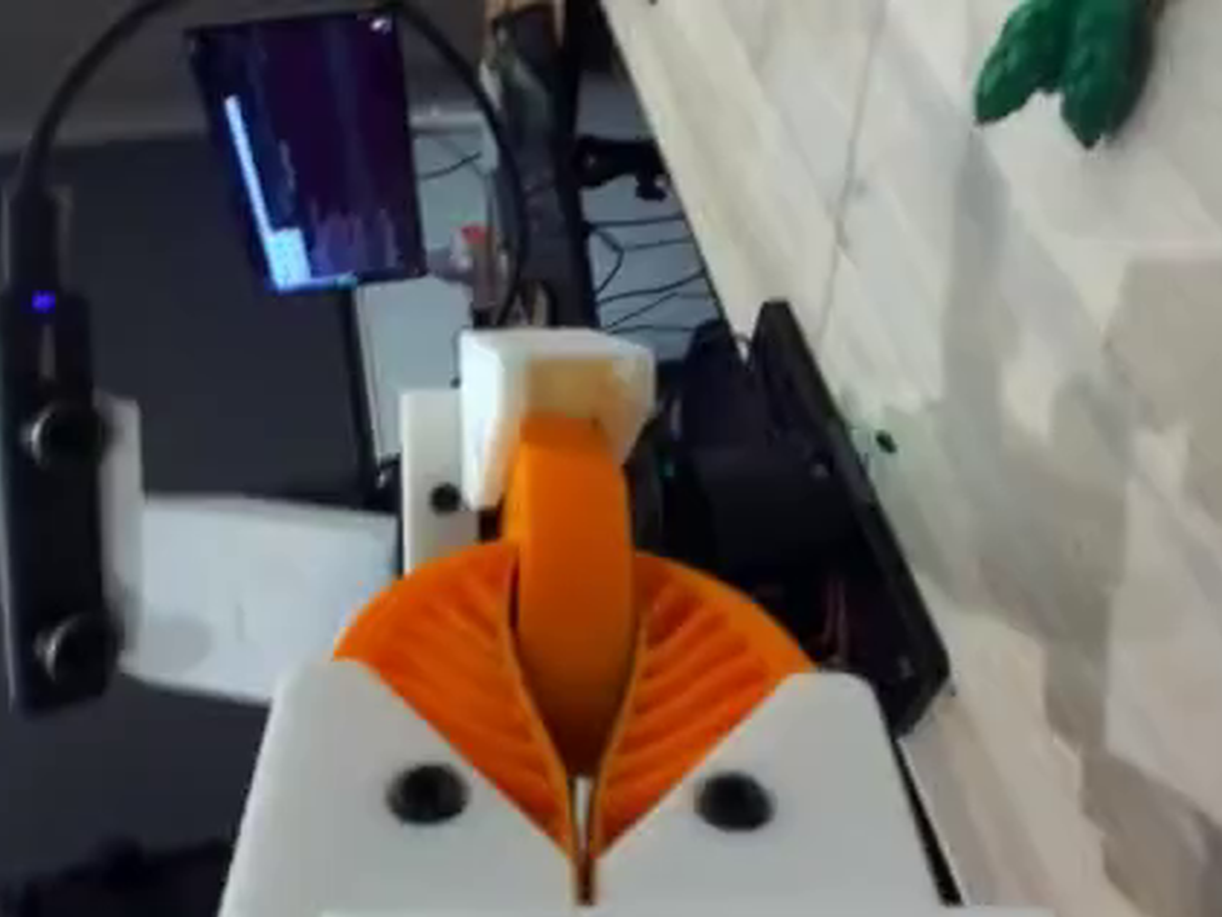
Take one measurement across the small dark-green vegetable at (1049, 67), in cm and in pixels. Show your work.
Physical size ≈ 3.9 cm
Edge pixels: (982, 61), (1144, 76)
Size in pixels = √((1144 - 982)² + (76 - 61)²) = 163 px
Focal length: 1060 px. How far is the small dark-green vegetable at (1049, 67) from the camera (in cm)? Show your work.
Depth = focal length · physical size / size in pixels = 1060 · 3.9 / 163 = 25.4 cm
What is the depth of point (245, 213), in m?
2.19
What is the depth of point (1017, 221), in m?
0.32
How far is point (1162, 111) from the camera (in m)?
0.26
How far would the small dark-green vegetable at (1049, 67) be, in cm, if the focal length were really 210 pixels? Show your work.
Depth = focal length · physical size / size in pixels = 210 · 3.9 / 163 = 5.0 cm
